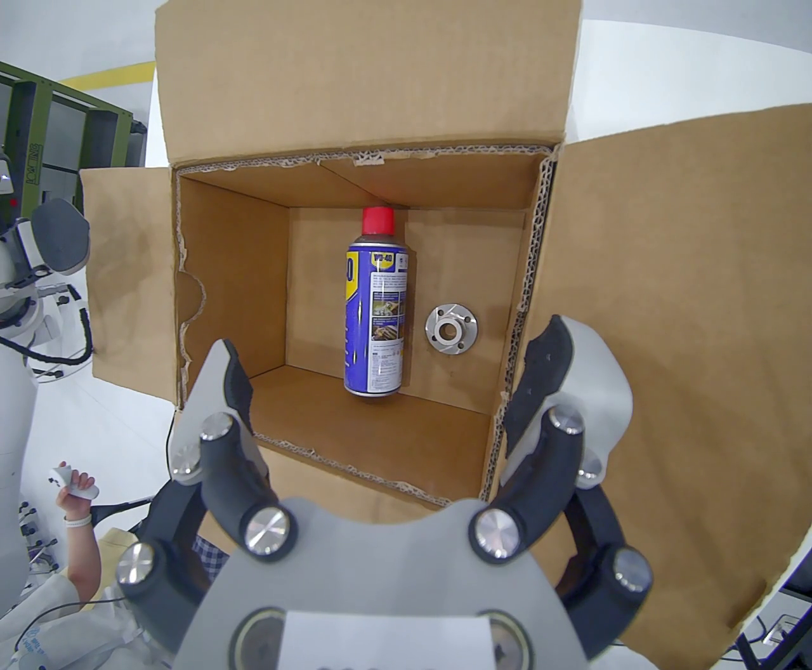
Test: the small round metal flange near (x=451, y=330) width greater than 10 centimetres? No.
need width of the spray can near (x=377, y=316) I'd say 6.3 centimetres.
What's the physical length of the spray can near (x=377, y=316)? It's 19.4 centimetres long.
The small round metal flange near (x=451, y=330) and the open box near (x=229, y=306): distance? Just about 24.6 centimetres.
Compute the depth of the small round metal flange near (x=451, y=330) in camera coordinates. 33.5 centimetres from the camera.
